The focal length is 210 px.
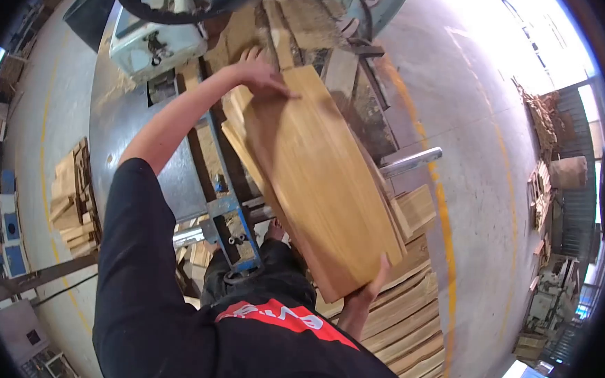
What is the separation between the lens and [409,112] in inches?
62.00

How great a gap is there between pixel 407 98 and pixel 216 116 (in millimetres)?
1680

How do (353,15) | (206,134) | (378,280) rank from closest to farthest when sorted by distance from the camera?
1. (378,280)
2. (206,134)
3. (353,15)

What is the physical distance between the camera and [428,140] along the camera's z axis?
5.172ft

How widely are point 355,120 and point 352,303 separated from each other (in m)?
0.477

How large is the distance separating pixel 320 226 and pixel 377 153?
1.038 ft

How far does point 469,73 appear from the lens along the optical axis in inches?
67.11

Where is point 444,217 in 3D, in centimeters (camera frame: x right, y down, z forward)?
(127.2, 24.4, 158.0)

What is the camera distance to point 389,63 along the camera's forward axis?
1569 millimetres

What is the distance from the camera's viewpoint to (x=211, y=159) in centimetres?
51.4

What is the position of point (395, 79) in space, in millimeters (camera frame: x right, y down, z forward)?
(835, -966, 1574)

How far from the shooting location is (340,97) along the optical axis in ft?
1.847

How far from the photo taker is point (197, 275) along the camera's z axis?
4.156ft

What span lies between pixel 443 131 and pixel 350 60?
1561 mm

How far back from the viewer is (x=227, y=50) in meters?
0.531

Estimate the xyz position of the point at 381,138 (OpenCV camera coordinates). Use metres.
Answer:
(0.235, -0.150, 0.590)

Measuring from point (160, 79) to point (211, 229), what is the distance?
0.507 m

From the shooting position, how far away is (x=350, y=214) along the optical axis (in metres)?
0.420

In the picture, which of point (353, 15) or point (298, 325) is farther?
point (353, 15)

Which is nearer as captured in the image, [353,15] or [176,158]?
[176,158]

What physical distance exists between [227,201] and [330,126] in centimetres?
29.7

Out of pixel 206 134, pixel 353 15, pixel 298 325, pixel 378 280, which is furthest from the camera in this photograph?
pixel 353 15

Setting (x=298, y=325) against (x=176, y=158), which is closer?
(x=298, y=325)
